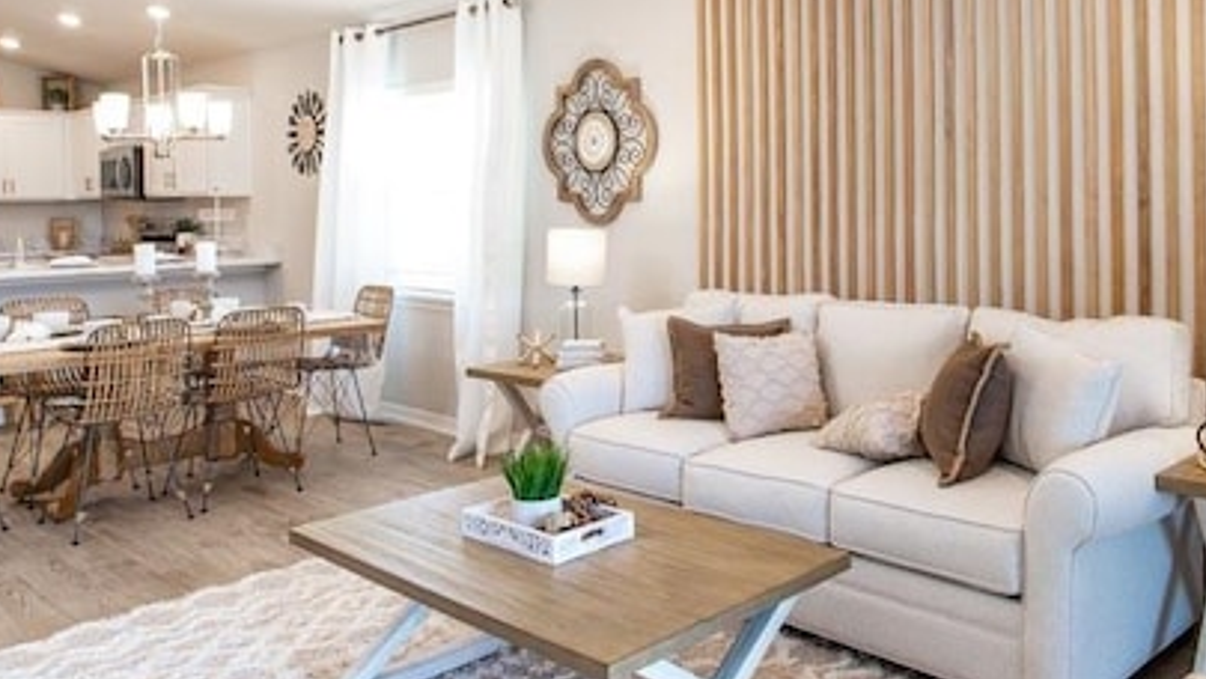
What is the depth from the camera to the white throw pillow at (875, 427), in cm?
328.3
